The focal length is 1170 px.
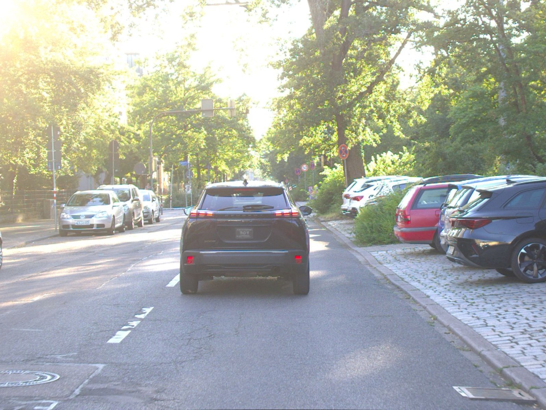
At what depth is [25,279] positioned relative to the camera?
61.9ft

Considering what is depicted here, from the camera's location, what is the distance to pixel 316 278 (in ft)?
60.4

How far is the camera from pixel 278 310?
13915mm

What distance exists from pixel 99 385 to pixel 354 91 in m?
34.8

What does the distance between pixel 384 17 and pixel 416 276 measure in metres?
24.1

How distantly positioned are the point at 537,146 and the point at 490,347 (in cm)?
2410

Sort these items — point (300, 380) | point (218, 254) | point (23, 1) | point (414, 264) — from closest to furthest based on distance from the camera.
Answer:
1. point (300, 380)
2. point (218, 254)
3. point (414, 264)
4. point (23, 1)

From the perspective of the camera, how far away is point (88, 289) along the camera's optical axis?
1646 cm

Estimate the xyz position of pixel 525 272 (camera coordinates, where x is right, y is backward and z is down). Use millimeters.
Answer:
(3524, -16329, 941)

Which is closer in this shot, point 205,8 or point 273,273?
point 273,273

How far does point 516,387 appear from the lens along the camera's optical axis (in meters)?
9.28

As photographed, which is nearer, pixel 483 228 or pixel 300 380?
pixel 300 380

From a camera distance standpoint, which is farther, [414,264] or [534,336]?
[414,264]

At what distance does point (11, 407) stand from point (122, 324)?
4627 millimetres

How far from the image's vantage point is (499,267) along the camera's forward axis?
647 inches

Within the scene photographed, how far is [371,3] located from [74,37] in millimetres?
12244

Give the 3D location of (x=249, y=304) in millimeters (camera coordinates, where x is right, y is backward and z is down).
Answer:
(-287, -14470, 1220)

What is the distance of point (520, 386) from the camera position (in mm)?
9280

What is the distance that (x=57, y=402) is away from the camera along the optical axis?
313 inches

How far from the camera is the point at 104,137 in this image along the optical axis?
55.6 metres

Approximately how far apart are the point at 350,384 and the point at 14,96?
33.2 meters

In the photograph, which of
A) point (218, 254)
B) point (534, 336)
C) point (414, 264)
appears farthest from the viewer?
point (414, 264)

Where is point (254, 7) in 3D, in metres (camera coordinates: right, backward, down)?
(-0.74, -47.06, -7.90)
